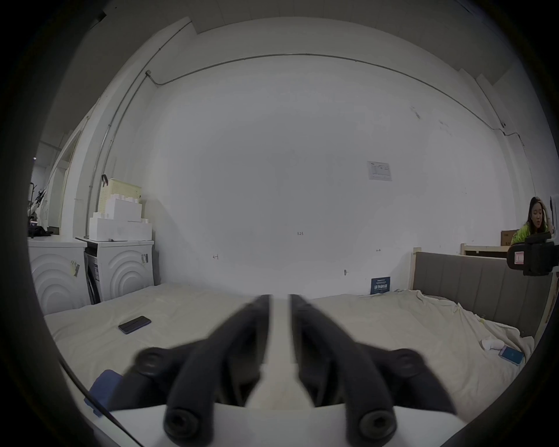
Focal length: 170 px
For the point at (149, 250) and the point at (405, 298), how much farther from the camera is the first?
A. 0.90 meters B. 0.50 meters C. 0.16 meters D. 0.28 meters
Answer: D
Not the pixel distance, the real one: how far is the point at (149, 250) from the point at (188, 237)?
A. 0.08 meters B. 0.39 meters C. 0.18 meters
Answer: B
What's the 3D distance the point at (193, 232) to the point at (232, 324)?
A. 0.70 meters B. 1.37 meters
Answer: B
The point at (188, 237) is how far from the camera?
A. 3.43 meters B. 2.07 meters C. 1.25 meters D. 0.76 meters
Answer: C
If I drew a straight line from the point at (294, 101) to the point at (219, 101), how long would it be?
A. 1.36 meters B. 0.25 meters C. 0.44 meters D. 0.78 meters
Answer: D
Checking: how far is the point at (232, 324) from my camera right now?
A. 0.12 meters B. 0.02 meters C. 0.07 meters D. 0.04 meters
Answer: C
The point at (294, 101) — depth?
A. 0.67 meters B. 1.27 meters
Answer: B
